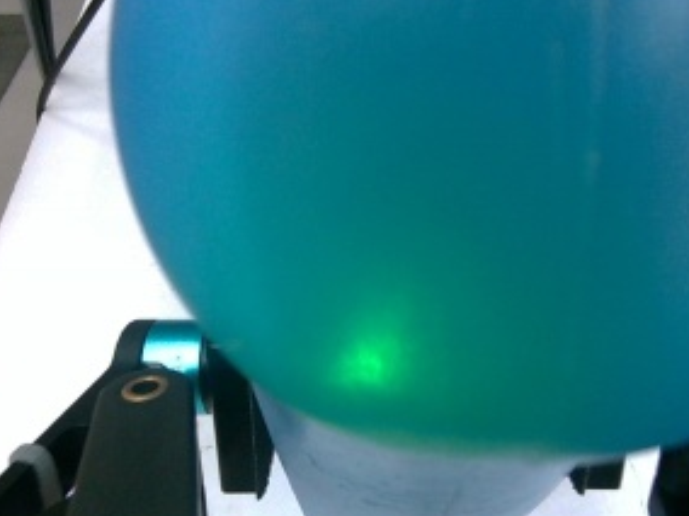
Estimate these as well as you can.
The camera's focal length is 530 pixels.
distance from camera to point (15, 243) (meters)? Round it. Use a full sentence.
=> The distance between the lens and point (15, 243) is 0.28 m.
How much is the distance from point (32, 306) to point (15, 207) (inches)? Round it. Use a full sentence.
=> Going straight from point (32, 306) to point (15, 207) covers 3 in.
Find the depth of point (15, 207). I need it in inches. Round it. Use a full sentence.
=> The estimated depth of point (15, 207) from the camera is 12 in.
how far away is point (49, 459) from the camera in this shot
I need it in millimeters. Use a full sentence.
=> Measured from the camera, point (49, 459) is 71 mm away.
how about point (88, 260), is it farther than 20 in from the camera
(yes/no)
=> no
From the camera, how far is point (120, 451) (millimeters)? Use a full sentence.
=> From the viewpoint of this photo, point (120, 451) is 61 mm away.
